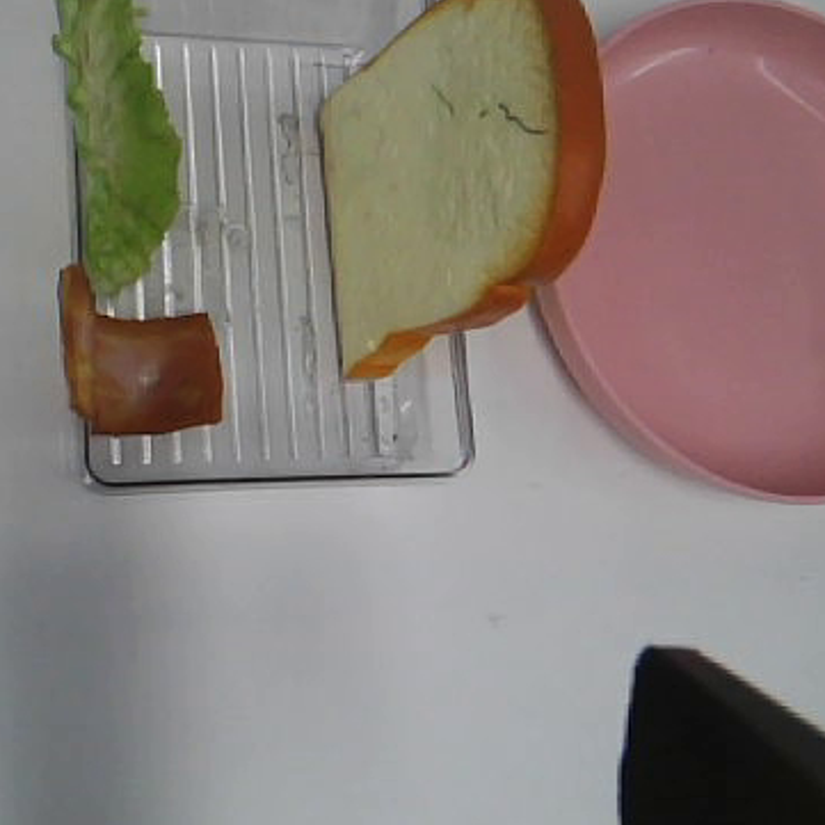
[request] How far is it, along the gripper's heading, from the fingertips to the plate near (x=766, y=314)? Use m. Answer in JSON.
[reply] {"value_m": 0.357}
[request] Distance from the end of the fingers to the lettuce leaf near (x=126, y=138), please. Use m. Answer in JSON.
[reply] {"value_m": 0.307}
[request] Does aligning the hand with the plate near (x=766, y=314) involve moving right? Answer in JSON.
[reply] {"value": true}
